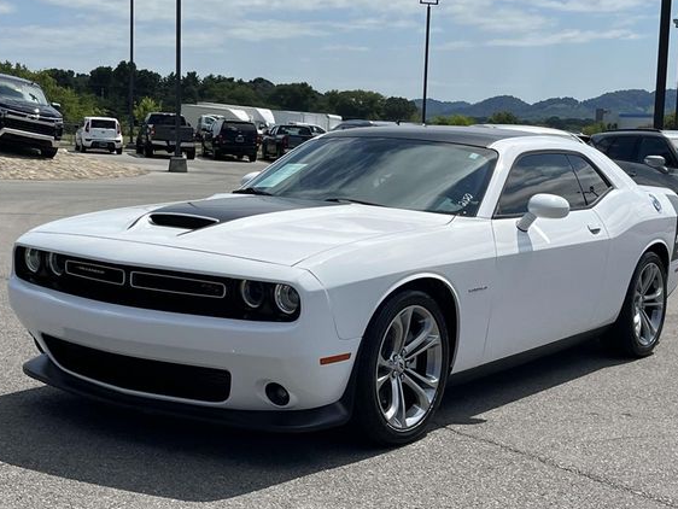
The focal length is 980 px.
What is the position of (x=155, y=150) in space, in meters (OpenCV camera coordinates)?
(-7.63, -4.33, 40.87)

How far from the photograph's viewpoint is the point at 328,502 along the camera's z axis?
3.84 meters

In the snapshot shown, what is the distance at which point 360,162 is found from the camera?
5.71m

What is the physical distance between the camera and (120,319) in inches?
167

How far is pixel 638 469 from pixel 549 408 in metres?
1.03

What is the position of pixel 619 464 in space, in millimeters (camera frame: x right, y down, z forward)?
(1279, 960, 4476)

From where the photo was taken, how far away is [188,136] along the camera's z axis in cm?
3857

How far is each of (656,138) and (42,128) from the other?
56.2ft

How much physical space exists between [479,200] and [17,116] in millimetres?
22009

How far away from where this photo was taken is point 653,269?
6850mm

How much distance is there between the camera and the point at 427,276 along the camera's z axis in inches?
182

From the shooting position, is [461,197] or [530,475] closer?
[530,475]

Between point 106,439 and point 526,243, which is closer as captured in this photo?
point 106,439

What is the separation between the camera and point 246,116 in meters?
72.0

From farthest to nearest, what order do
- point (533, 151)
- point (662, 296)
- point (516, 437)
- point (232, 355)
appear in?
point (662, 296) → point (533, 151) → point (516, 437) → point (232, 355)

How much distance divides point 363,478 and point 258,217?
1367 millimetres

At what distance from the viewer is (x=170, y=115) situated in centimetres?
4290

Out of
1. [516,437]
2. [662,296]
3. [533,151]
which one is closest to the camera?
[516,437]

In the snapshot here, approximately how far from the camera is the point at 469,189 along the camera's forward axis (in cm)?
535

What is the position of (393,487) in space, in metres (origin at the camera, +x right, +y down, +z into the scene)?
(0.23, 0.96, 4.04)

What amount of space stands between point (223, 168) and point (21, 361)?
30146 millimetres

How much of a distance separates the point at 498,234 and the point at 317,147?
1.48m

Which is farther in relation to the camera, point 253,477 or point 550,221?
point 550,221
